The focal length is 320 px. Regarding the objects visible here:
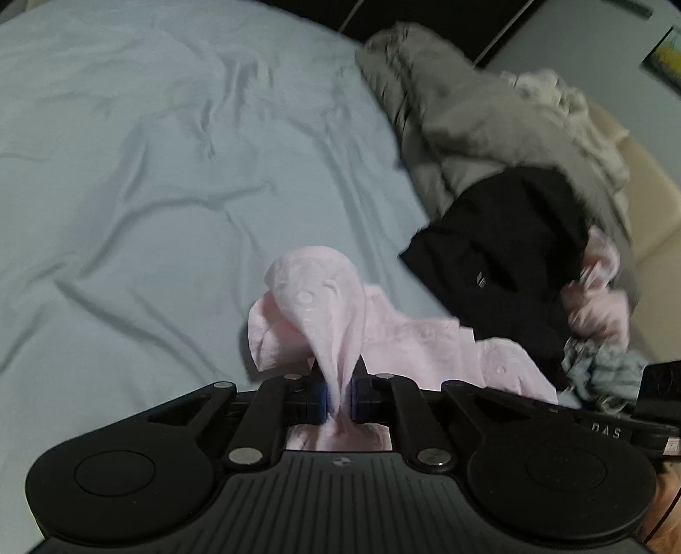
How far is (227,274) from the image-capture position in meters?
0.192

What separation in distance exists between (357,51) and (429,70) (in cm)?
44.7

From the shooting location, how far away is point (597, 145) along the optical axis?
0.642 meters

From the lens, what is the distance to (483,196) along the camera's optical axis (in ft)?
1.083

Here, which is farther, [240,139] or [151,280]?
[240,139]

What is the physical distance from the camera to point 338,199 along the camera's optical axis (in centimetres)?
29.9

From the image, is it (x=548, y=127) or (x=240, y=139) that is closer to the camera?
(x=240, y=139)

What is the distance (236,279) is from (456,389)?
0.149 metres

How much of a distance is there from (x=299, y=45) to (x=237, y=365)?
0.713 metres

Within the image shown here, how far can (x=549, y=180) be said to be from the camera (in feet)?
1.114

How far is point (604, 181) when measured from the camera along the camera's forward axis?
63.6 centimetres

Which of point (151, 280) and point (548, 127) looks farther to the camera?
point (548, 127)

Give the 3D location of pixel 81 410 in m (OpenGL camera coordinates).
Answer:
(-0.123, -0.062, -0.104)

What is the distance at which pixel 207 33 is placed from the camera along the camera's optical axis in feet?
1.353

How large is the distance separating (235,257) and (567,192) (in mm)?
428

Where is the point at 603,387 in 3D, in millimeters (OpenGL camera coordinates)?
(372, -153, -317)

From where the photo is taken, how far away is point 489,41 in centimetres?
154.0

